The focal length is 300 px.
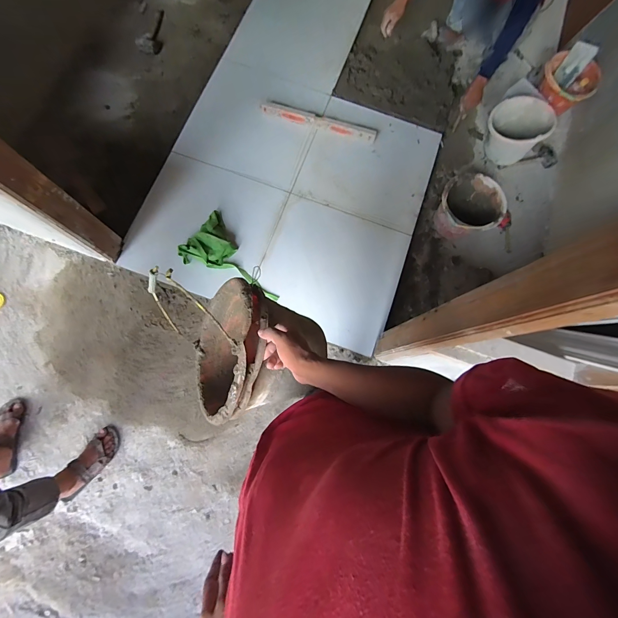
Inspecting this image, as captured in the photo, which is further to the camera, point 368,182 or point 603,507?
point 368,182

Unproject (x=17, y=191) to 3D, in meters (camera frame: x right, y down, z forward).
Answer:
(-0.833, -0.335, 0.870)

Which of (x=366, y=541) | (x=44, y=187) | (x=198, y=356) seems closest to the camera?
(x=366, y=541)

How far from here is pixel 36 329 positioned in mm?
1385

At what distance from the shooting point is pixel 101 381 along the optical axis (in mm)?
1347

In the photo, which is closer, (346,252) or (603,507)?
(603,507)

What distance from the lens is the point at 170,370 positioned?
4.394 ft

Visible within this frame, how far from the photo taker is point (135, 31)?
176.3cm

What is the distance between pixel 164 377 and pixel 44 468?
0.60 metres

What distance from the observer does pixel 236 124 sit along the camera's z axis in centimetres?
159.6

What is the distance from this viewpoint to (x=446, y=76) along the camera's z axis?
183.4cm

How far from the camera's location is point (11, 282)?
1444 mm

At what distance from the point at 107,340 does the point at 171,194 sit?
0.73 m

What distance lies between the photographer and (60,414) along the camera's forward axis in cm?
130.3

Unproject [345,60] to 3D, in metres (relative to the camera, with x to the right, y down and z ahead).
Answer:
(0.217, -1.482, 1.813)

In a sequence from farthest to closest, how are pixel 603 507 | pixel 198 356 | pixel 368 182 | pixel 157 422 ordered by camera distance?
1. pixel 368 182
2. pixel 157 422
3. pixel 198 356
4. pixel 603 507

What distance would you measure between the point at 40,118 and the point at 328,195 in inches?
57.91

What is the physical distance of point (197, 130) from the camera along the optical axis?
156.6cm

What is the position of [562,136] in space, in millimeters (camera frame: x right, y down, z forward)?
(1488, -1013, 1788)

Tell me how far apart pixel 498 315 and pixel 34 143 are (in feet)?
6.89

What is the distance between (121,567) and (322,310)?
1326 mm

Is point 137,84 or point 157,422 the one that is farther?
point 137,84

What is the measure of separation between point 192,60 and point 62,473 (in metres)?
2.23
